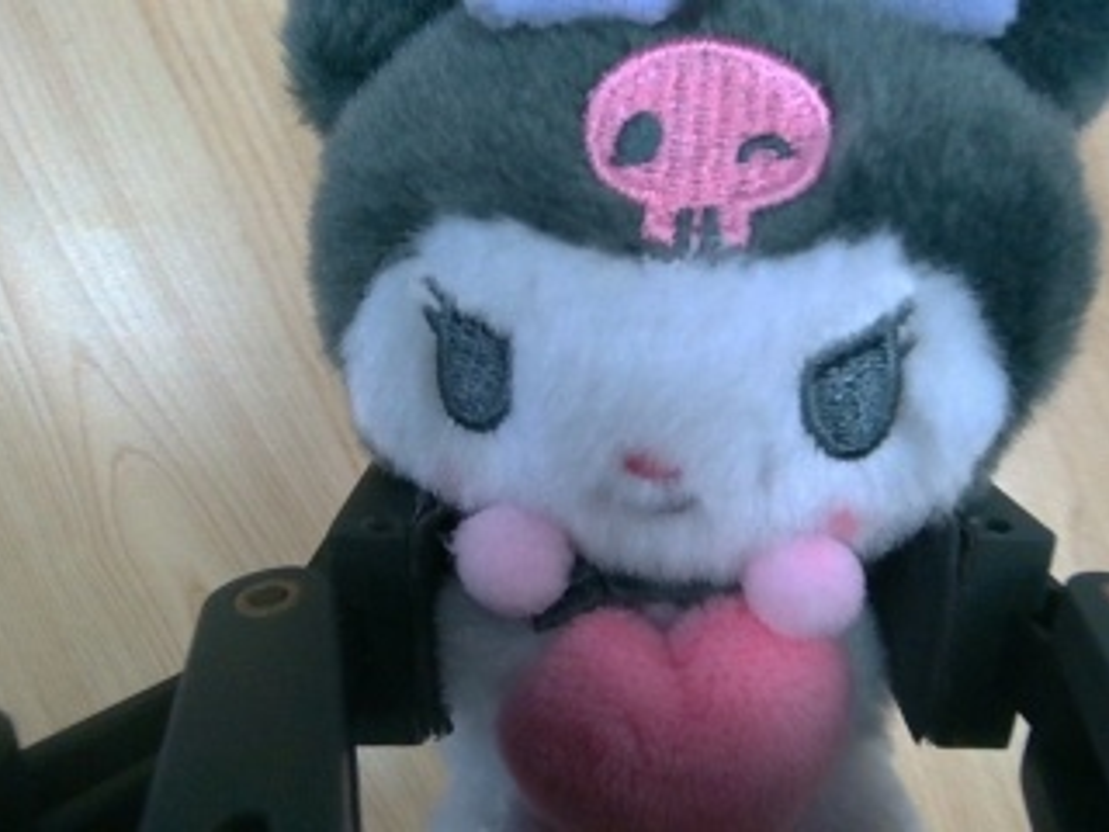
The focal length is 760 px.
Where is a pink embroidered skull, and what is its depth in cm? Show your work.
Pixel: (705, 112)
Opposite edges: (631, 56), (771, 206)
Size in pixels = √((771 - 631)² + (206 - 56)²) = 205 px
True size ≈ 1.7 cm
Distance from the camera = focal length · true size / size in pixels = 760 · 1.7 / 205 = 6.3 cm
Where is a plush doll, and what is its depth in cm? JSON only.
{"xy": [705, 227], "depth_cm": 6.3}
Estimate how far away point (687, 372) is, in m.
0.066
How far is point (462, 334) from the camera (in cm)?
6.9
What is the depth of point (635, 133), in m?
0.062
